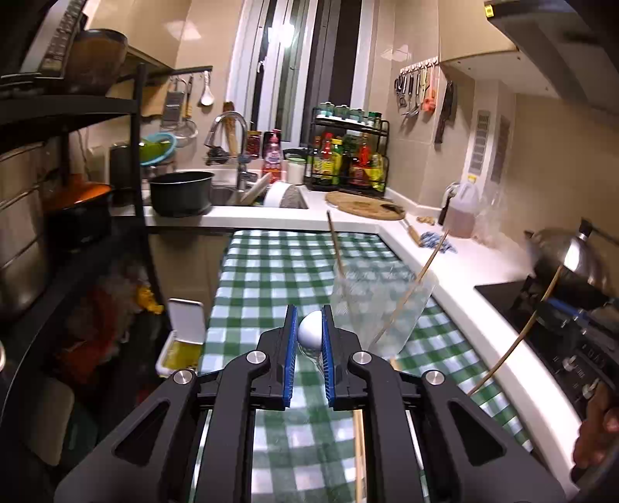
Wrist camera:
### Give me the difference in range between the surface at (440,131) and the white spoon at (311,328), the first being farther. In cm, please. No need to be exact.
65

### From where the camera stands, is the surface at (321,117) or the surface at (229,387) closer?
surface at (229,387)

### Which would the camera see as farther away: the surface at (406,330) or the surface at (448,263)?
surface at (448,263)

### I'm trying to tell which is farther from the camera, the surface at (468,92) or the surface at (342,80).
surface at (342,80)

